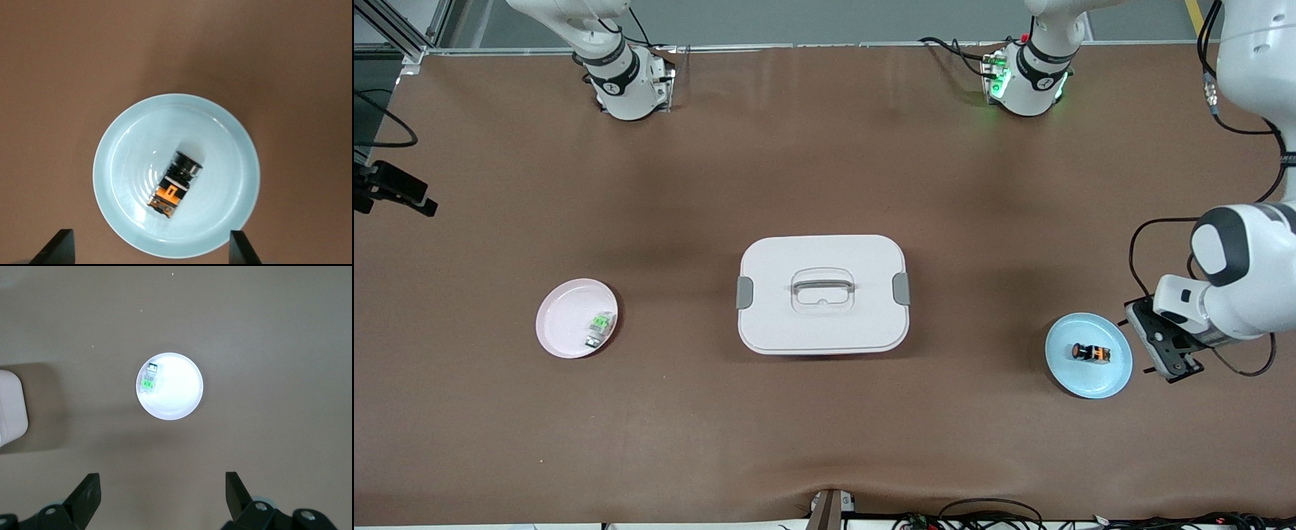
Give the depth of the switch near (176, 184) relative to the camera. Roughly 26.9 cm from the viewpoint.
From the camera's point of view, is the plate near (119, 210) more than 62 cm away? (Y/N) N
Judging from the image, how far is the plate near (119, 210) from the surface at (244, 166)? About 15.2 cm, straight-line.
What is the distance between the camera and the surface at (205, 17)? I'd say 30.7 cm.
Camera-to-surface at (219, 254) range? It's roughly 31.1 cm from the lens.
